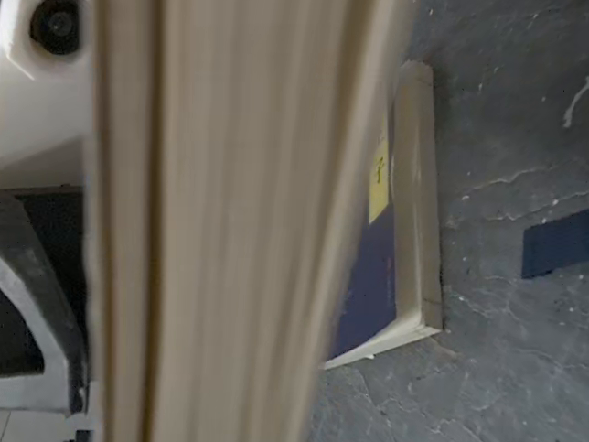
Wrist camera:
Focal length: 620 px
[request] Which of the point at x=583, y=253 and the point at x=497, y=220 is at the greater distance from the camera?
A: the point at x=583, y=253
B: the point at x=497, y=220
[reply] B
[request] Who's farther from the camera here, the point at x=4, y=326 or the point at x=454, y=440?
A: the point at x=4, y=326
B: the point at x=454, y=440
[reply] B
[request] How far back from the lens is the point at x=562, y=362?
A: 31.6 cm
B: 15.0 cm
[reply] A
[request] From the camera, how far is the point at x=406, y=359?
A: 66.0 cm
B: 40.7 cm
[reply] B
